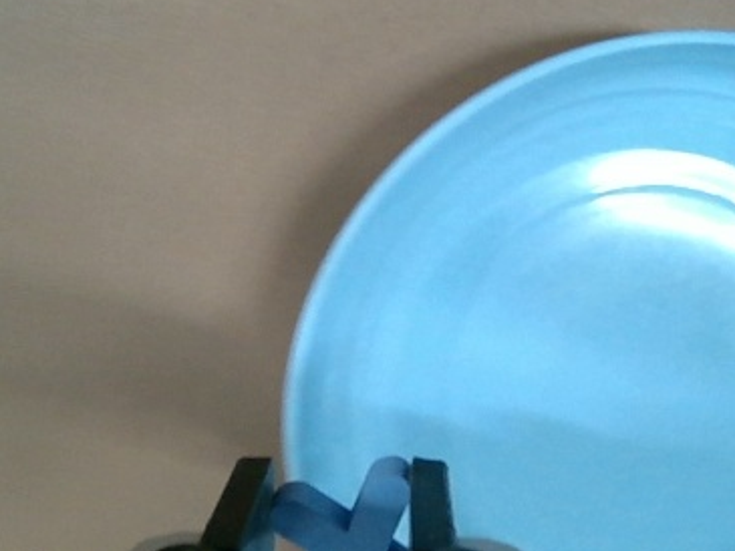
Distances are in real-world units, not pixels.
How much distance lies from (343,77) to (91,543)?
0.15m

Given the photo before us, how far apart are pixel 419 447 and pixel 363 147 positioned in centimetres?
8.6

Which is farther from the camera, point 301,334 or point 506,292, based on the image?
point 506,292

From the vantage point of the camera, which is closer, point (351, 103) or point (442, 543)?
point (442, 543)

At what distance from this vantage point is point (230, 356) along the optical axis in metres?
0.22

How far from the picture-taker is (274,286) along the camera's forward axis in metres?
0.22

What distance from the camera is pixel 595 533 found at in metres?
0.23

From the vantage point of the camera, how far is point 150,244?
8.45 inches

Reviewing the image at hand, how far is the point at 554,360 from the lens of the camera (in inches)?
8.74

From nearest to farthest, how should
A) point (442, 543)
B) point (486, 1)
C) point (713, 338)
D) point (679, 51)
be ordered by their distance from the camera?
point (442, 543), point (679, 51), point (486, 1), point (713, 338)

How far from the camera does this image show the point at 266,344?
0.733ft

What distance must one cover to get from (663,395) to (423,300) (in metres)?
0.08

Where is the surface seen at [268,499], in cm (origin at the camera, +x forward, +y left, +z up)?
(15.5, 1.9, -4.4)

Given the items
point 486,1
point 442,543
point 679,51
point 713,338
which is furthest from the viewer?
point 713,338

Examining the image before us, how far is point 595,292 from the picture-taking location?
0.22m

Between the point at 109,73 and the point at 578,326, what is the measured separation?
145 millimetres

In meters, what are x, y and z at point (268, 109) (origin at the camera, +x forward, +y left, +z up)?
(0.207, 0.026, 0.044)

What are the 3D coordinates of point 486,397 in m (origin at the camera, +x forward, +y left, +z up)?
(0.223, -0.034, -0.034)

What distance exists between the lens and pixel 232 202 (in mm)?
213

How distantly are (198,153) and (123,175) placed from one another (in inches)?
0.82

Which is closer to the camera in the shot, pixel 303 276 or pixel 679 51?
pixel 679 51

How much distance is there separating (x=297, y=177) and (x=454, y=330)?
6.0 centimetres

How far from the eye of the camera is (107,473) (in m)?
0.23
